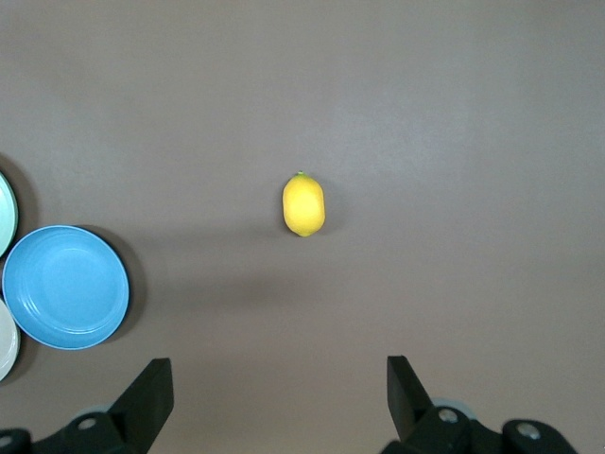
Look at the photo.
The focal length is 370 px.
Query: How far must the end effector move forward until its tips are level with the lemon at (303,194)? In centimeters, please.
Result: 34 centimeters
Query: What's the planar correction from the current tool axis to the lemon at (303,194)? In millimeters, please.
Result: 13 millimeters to the right, 67 millimeters up
